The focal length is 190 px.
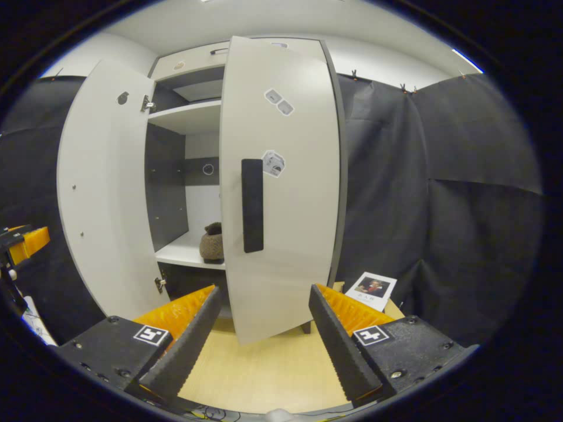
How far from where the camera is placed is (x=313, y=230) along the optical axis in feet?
1.271

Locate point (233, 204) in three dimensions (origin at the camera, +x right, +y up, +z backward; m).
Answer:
(-0.076, 0.012, -0.289)

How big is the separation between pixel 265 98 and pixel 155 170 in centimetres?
38.4

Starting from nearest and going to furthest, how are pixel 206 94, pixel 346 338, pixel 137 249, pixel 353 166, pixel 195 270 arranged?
1. pixel 346 338
2. pixel 137 249
3. pixel 206 94
4. pixel 195 270
5. pixel 353 166

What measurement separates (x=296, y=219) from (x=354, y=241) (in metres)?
0.803

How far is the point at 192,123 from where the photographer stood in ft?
1.589

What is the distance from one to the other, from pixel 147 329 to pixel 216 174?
66.5 cm

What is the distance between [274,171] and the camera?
0.319 metres

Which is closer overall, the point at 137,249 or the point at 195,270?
the point at 137,249

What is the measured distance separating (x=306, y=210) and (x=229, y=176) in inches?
6.61

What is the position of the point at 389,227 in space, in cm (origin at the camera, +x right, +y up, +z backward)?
(65.2, -10.3, -98.8)

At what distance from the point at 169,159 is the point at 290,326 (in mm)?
688

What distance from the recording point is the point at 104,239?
23.8 centimetres

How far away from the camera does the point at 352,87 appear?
0.863m

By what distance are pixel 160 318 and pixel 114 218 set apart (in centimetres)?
34.4

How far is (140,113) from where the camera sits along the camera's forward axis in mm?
306

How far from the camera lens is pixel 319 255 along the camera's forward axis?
0.411m

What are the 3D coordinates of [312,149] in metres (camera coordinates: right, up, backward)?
(0.063, 0.138, -0.349)

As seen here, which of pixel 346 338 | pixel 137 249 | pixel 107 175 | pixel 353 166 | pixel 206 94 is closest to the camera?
pixel 346 338

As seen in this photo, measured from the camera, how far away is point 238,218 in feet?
0.975

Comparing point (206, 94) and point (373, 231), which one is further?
point (373, 231)

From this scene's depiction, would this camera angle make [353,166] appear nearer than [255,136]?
No

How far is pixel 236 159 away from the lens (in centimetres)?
28.0
